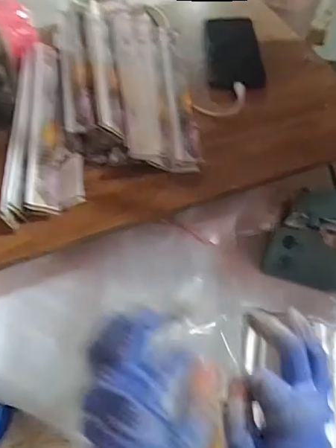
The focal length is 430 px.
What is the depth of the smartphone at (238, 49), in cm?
60.8
